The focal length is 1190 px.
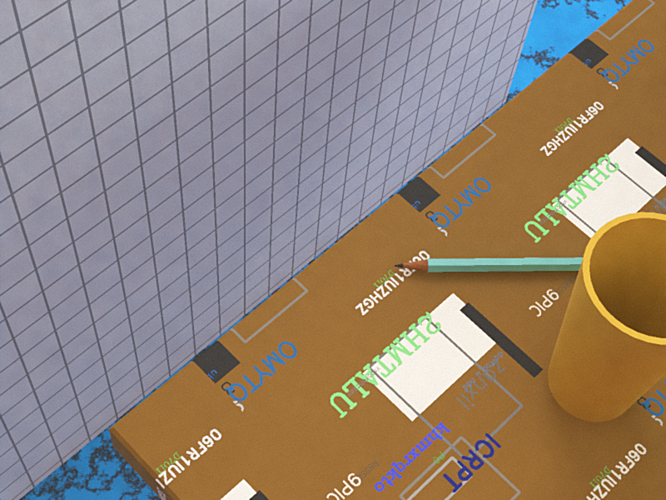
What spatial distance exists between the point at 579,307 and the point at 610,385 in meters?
0.05

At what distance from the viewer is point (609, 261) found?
56.0 centimetres

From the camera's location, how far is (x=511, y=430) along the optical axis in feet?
1.98

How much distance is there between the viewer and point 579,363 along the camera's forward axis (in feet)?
1.84

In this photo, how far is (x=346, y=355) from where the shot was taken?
0.62m

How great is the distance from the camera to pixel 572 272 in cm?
64.9

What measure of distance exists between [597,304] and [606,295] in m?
0.08

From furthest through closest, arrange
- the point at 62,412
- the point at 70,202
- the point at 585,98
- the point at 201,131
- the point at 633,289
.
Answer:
1. the point at 62,412
2. the point at 201,131
3. the point at 70,202
4. the point at 585,98
5. the point at 633,289

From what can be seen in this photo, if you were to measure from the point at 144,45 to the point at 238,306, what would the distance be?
589 millimetres

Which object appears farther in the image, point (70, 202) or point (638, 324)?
point (70, 202)

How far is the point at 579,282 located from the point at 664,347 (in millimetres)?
46

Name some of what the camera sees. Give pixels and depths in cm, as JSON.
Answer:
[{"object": "pencil", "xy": [494, 264], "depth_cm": 64.0}]

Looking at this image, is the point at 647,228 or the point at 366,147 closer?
the point at 647,228

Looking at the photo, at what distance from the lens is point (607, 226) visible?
1.742ft

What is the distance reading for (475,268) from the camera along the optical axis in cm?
64.0

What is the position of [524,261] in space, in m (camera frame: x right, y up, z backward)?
(0.103, -0.006, -0.642)

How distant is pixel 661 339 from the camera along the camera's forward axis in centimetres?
50.5

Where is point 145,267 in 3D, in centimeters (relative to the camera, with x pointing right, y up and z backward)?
(-19.1, -1.7, -121.1)
